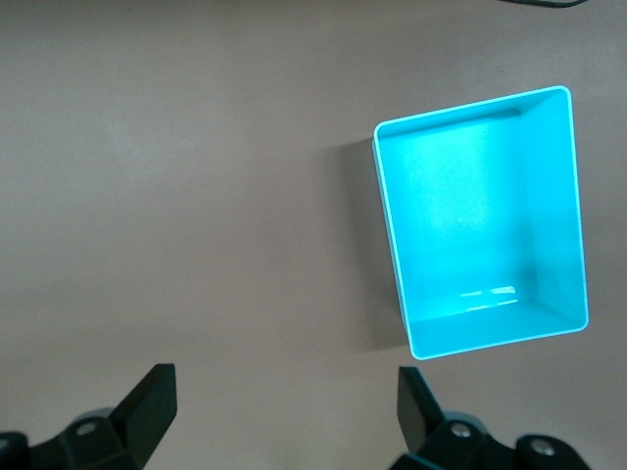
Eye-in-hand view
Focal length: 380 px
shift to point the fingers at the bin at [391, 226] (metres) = right: 0.112 / up: 0.034
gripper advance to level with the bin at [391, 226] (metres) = 0.333
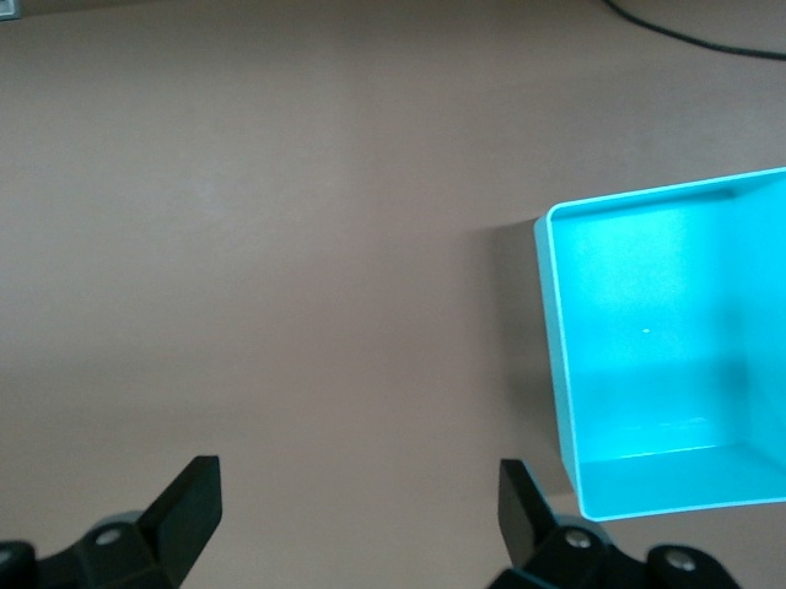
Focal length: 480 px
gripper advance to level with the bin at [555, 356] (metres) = 0.344
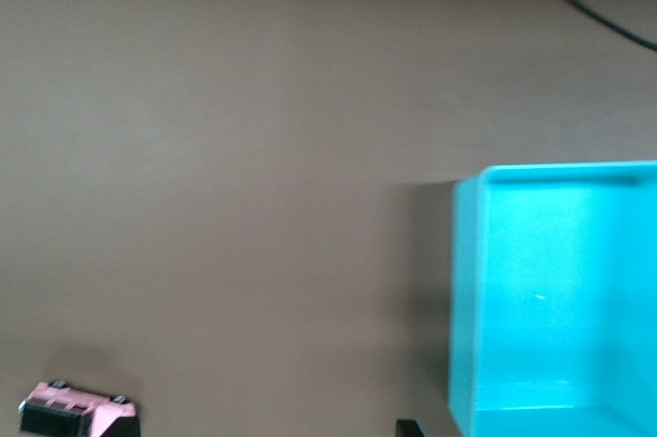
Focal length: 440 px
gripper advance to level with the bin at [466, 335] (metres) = 0.323
